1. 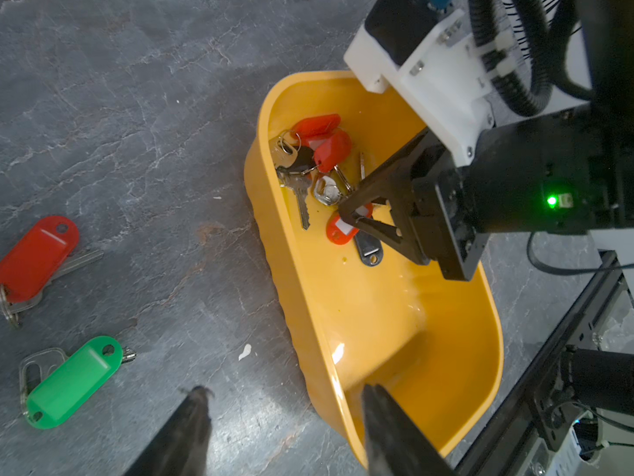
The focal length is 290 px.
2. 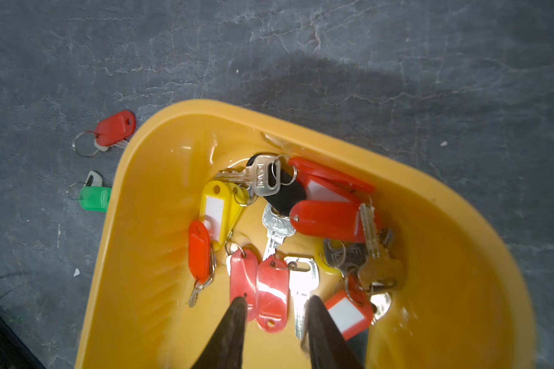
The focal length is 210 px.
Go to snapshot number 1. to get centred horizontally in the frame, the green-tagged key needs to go right.
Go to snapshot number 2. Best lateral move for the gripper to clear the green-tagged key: right.
